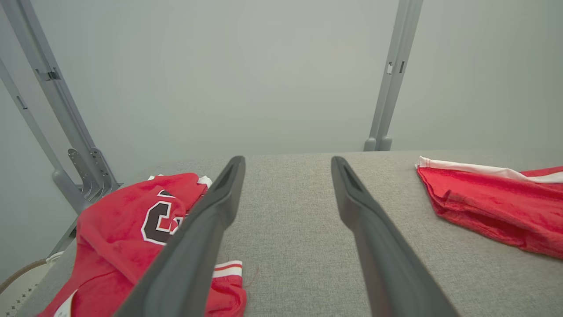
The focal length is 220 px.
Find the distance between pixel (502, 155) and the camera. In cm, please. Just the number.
44.7
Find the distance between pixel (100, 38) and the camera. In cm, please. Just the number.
56.3
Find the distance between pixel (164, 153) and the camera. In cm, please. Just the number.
75.8
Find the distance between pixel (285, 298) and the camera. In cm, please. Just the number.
21.1
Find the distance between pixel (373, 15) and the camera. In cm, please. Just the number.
57.4
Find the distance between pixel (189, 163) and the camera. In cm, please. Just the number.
44.0
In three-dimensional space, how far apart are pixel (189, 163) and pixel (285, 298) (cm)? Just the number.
32.3
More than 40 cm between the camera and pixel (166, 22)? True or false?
True.
